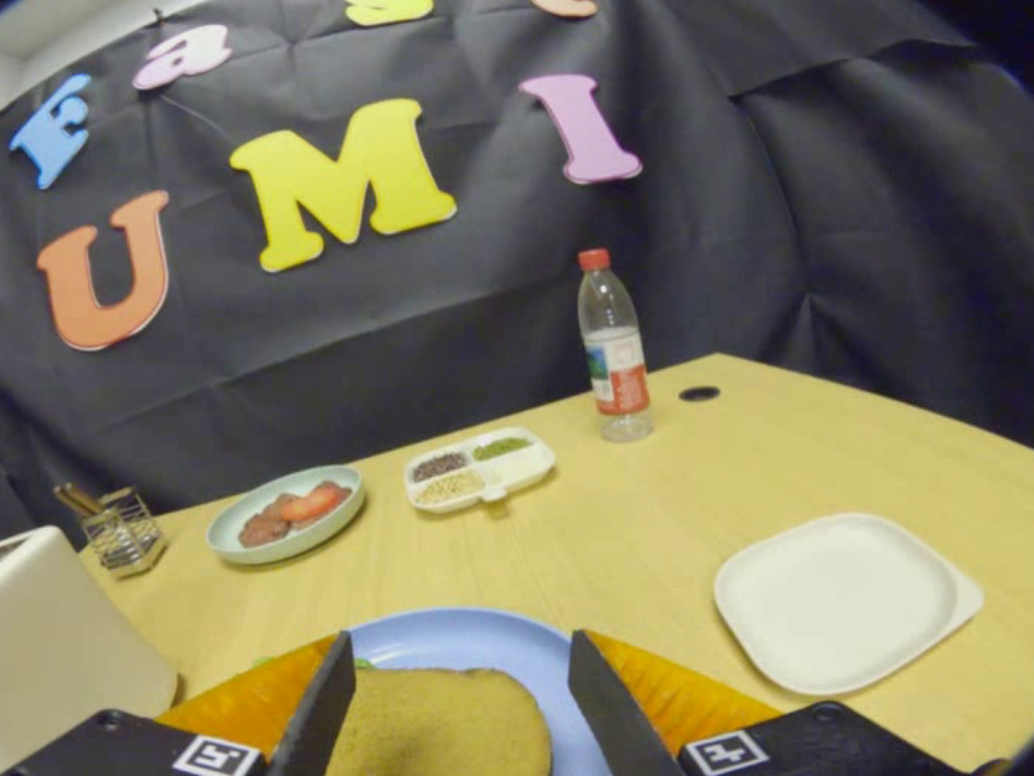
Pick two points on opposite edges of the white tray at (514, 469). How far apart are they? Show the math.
Real span ~ 17.0 cm
Opposite edges: (407, 491), (549, 449)
Apparent span = sqrt((549 - 407)**2 + (491 - 449)**2) = 148 px
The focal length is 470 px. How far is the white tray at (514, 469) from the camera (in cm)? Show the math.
Distance from the camera = focal length * real span / apparent span = 470 * 17.0 / 148 = 54.0 cm
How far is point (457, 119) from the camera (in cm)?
69.4
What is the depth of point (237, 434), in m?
0.776
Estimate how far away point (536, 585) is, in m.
0.330
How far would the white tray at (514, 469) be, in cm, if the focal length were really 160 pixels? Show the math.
Distance from the camera = focal length * real span / apparent span = 160 * 17.0 / 148 = 18.4 cm
